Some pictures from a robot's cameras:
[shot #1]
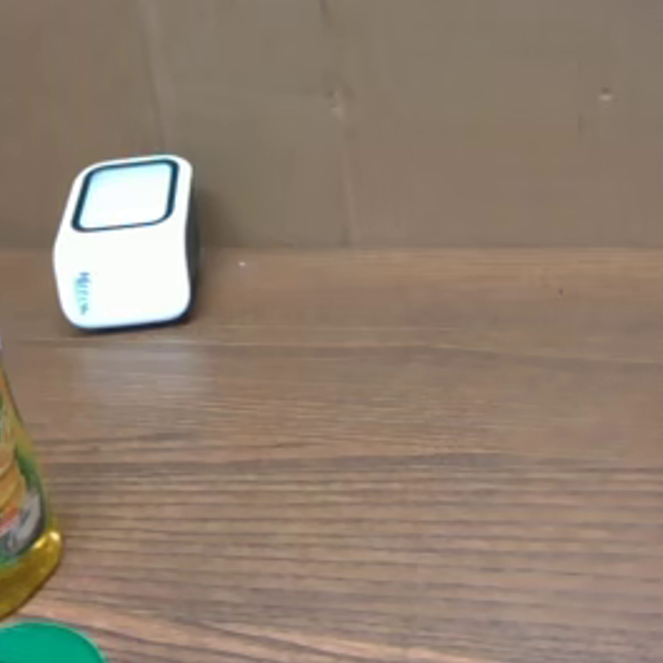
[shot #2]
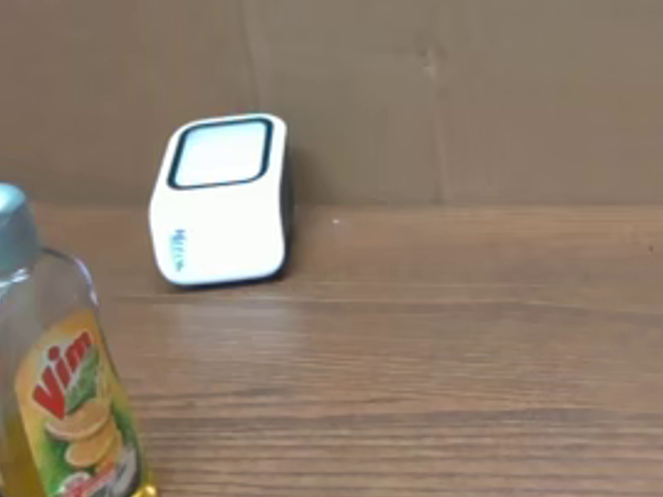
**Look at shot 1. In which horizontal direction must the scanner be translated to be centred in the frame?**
Right

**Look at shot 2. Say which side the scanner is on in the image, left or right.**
Left

